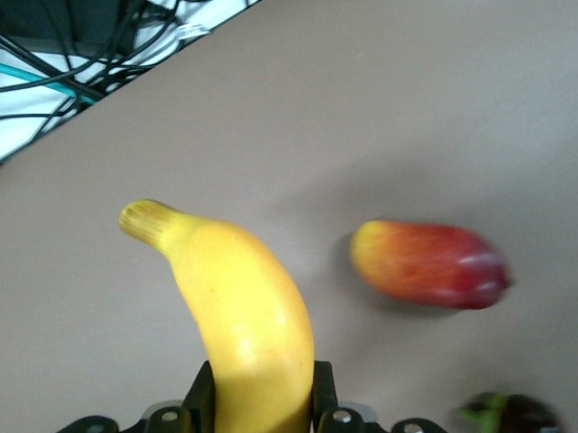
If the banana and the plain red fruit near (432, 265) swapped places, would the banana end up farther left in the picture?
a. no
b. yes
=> a
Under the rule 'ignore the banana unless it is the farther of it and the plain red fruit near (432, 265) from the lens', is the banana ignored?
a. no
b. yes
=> b
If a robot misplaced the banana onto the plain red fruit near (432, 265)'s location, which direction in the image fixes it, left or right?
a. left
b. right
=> a
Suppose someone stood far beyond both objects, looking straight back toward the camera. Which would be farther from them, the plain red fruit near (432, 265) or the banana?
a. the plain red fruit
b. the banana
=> b
